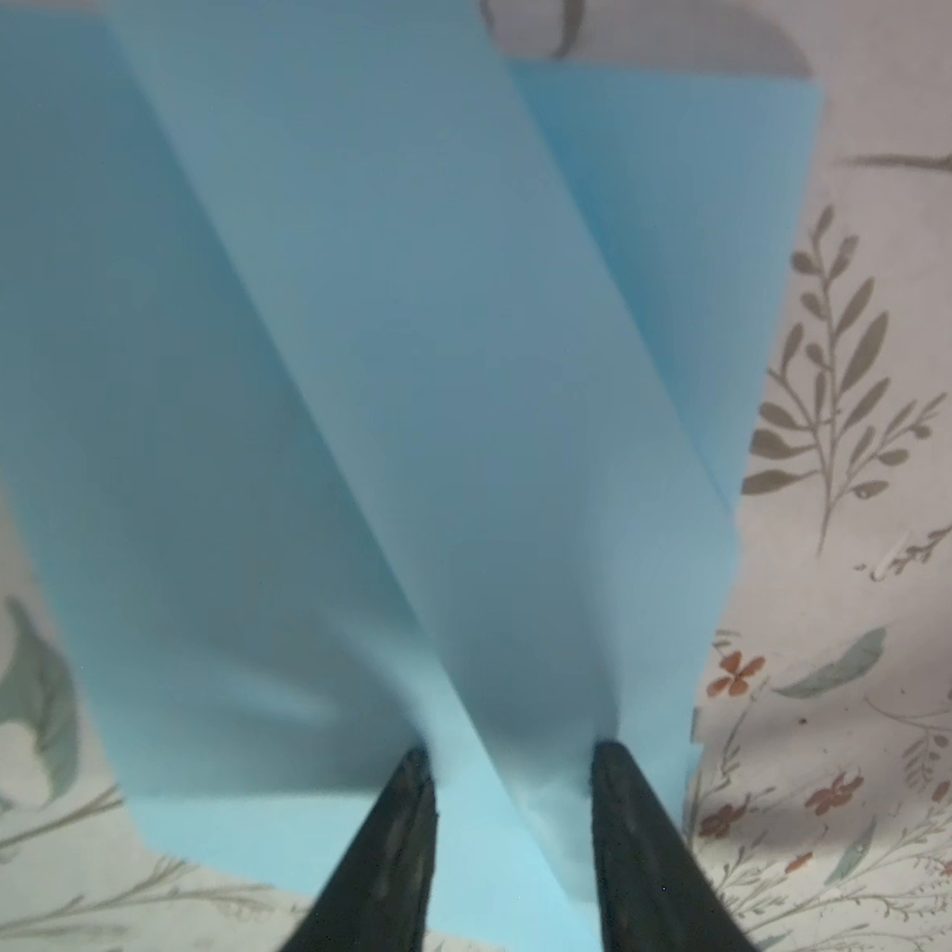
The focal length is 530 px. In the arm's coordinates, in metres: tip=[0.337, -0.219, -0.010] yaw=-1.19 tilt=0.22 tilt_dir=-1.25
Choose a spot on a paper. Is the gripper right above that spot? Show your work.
Paper: pixel (159, 378)
Where the gripper would land: (508, 757)
Offset right in the picture ≈ -0.038 m
Offset up in the picture ≈ 0.070 m
Picture right, in the arm's axes = (cos(yaw), sin(yaw)) = (cos(-1.19), sin(-1.19)) = (0.372, -0.928)
Picture up, in the arm's axes = (-sin(yaw), cos(yaw)) = (0.928, 0.372)
Move = offset right × picture right + offset up × picture up = -0.038 × (0.372, -0.928) + 0.070 × (0.928, 0.372) = (0.051, 0.061) m
New position = tip + move = (0.337, -0.219) + (0.051, 0.061) = (0.388, -0.158) m
Distance to move = √(0.051² + 0.061²) = 0.080 m
Lined up (within 0.02 m)? 0.080 ≥ 0.02, so no
